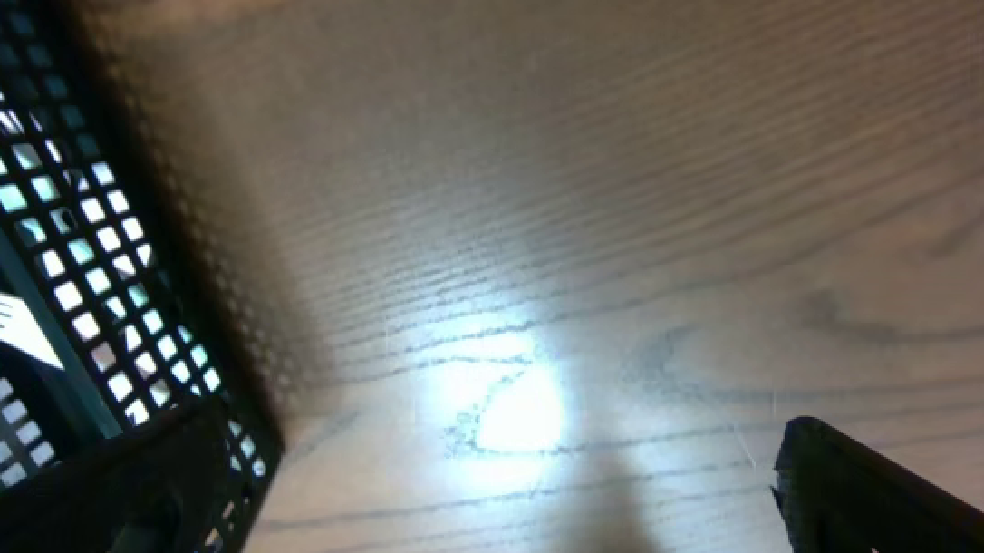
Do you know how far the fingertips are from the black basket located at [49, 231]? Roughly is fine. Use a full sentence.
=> Distance from the claw tips to the black basket is estimated at 19 cm.
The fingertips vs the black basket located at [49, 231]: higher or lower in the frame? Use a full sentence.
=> The fingertips are lower in the frame.
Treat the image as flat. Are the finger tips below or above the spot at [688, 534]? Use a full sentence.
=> The finger tips appear above the spot at [688, 534] in the image.
